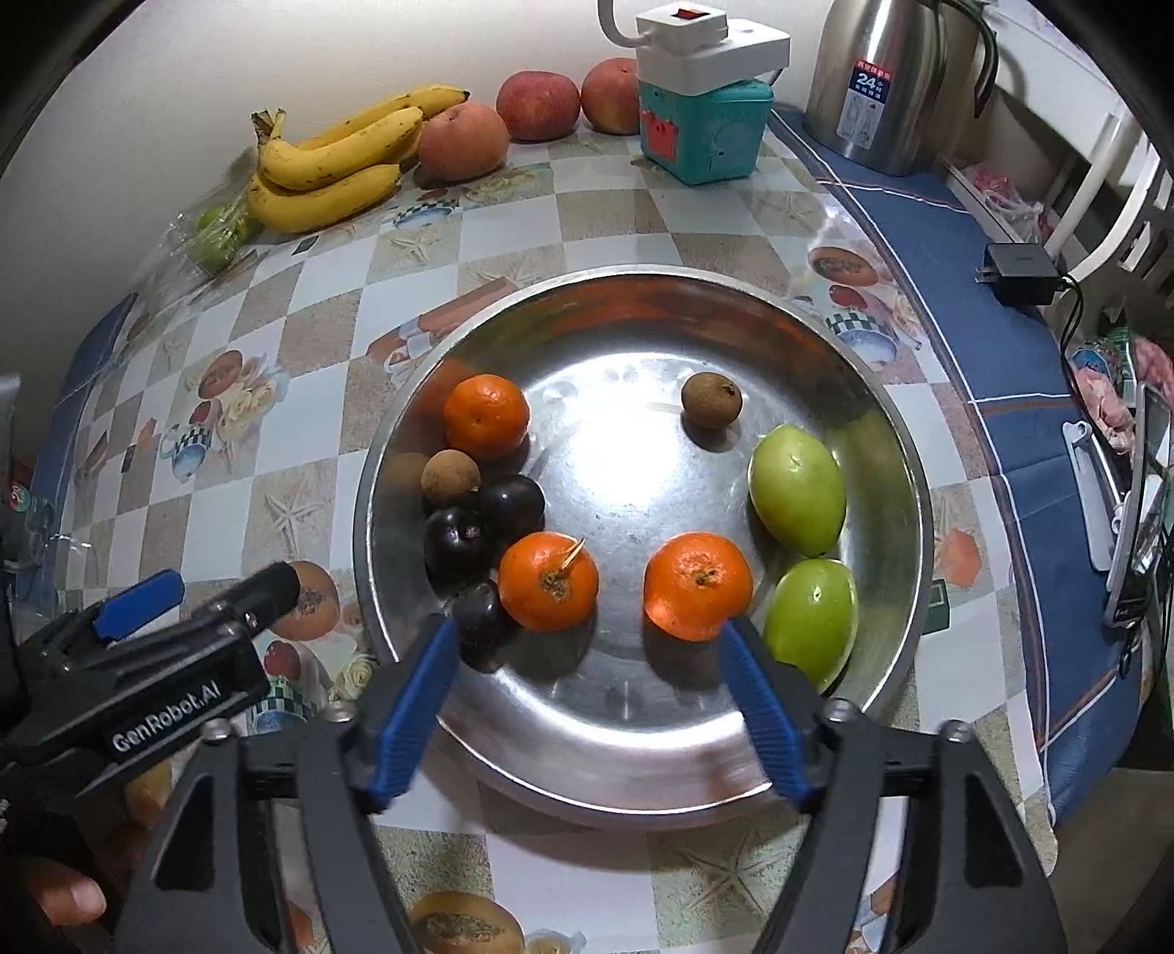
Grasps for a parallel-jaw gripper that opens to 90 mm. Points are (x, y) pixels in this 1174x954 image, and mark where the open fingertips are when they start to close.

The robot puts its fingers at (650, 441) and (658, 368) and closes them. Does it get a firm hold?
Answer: No

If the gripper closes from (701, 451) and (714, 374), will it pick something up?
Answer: Yes

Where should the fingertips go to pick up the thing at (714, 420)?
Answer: [[667, 396], [749, 418]]

